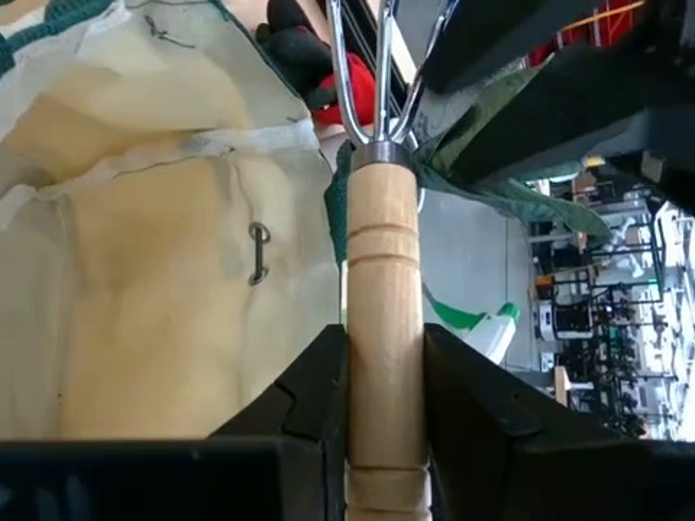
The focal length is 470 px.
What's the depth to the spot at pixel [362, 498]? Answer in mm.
86

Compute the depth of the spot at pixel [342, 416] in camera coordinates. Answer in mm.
77

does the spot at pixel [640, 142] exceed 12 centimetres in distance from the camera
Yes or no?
Yes

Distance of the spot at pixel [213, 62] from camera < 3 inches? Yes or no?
No

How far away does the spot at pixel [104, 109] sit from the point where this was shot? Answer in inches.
6.5

